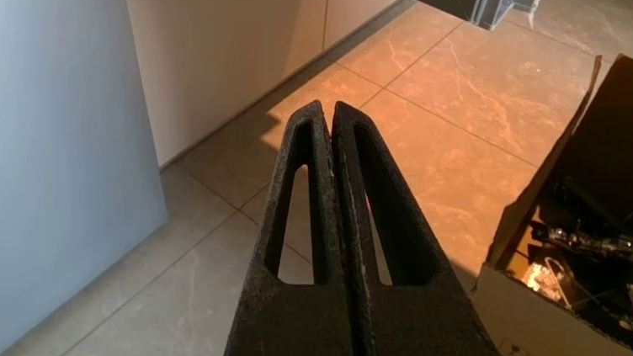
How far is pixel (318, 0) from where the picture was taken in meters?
1.33
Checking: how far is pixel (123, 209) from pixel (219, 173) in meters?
0.31
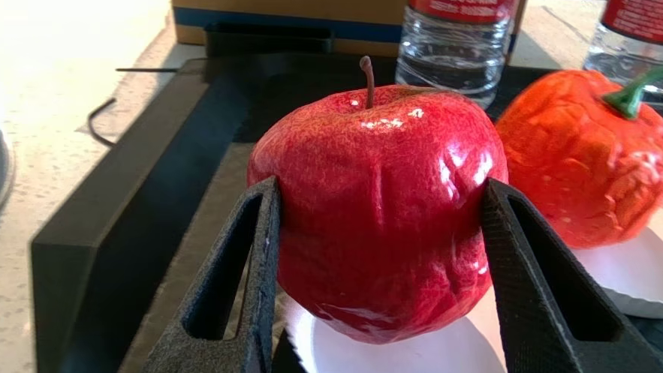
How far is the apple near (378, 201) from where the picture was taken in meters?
0.10
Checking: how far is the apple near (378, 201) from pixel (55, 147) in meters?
0.24
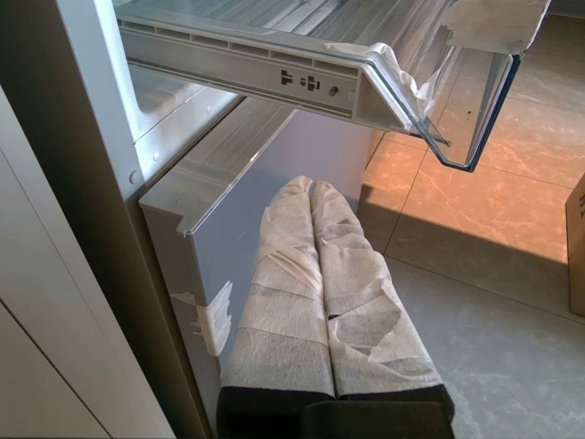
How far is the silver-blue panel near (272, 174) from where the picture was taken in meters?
0.43
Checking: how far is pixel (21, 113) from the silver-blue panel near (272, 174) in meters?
0.22
